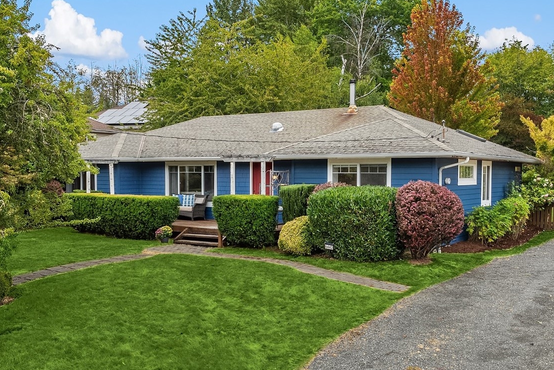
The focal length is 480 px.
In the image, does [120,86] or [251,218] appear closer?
[251,218]

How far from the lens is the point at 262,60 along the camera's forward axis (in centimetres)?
3061

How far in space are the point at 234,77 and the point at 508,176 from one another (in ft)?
59.4

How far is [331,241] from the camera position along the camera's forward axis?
1215 centimetres

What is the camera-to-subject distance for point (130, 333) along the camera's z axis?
6.92 meters

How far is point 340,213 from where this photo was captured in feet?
38.6

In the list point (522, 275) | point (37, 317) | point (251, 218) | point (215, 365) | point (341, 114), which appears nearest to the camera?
point (215, 365)

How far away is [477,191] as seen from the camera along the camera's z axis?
15754mm

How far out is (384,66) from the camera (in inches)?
1685

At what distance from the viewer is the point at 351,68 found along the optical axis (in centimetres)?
4146

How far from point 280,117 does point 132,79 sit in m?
45.4

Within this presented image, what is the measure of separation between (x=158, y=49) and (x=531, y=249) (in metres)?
27.4

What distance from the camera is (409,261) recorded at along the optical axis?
1167cm

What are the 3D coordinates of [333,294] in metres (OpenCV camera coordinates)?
(1.06, 2.07, 9.06)

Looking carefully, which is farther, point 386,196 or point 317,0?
point 317,0

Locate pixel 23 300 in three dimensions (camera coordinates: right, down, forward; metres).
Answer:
(-4.22, 1.93, 8.10)

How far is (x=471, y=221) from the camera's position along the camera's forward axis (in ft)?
48.5

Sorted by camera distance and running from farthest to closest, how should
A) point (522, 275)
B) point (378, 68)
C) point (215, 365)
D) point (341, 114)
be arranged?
point (378, 68), point (341, 114), point (522, 275), point (215, 365)

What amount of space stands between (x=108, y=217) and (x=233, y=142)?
556 centimetres

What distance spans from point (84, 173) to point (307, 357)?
17.9m

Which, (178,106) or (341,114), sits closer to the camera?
(341,114)

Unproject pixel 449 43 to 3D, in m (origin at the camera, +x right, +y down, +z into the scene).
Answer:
(8.03, -6.54, 22.77)

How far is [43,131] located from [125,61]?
5904 centimetres
